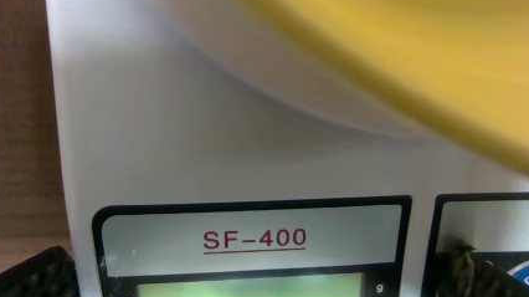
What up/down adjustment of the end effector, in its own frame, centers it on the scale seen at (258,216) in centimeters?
up: 2.0 cm

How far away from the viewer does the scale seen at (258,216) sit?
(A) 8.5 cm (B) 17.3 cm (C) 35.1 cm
A

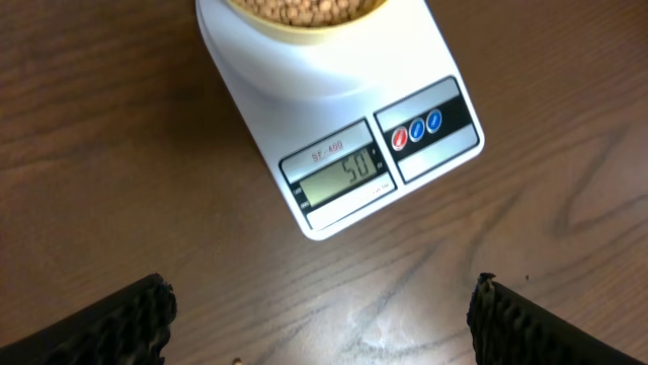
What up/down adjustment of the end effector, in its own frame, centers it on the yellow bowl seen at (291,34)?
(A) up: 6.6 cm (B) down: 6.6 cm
A

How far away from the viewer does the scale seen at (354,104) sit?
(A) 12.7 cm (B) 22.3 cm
B

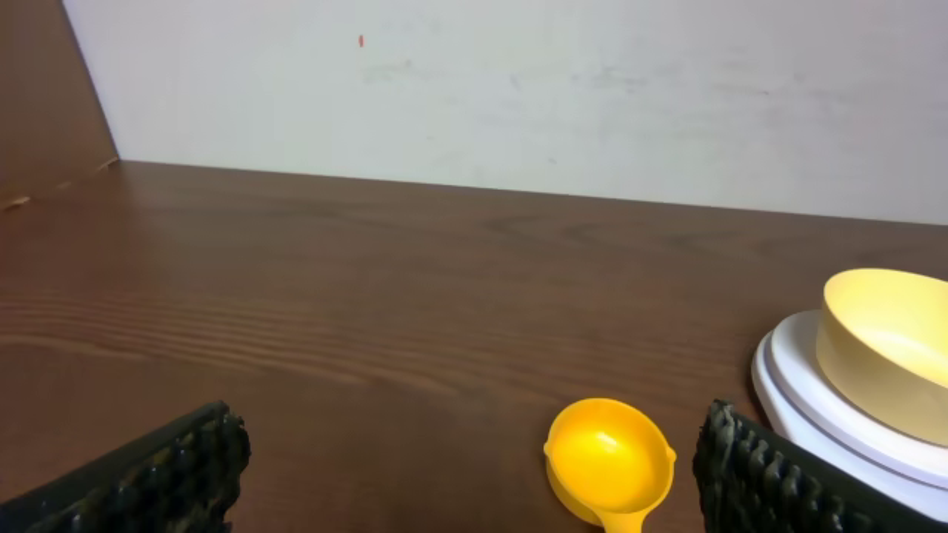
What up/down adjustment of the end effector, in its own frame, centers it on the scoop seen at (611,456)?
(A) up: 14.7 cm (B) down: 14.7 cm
B

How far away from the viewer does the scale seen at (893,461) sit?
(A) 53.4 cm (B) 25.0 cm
B

